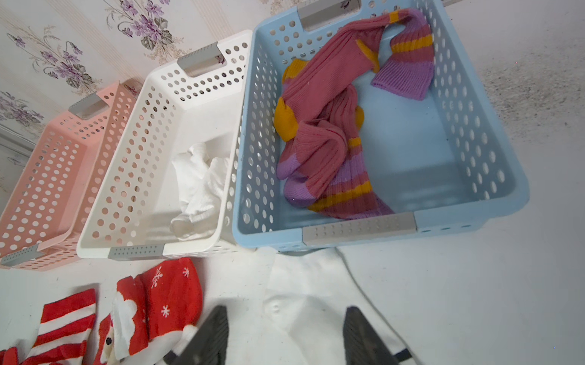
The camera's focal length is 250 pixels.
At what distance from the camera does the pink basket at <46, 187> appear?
The distance from the camera to the pink basket at <46, 187> is 46.8 centimetres.
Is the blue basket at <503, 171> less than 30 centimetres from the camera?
yep
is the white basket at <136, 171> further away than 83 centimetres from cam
nope
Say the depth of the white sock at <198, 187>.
From the lens, the white sock at <198, 187> is about 33.9 centimetres away.
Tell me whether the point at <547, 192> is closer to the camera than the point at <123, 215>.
yep
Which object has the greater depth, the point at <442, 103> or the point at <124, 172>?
In this photo, of the point at <442, 103> and the point at <124, 172>, the more distant one is the point at <124, 172>.
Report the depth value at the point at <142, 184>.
The scene depth at the point at <142, 184> is 37.8 centimetres.
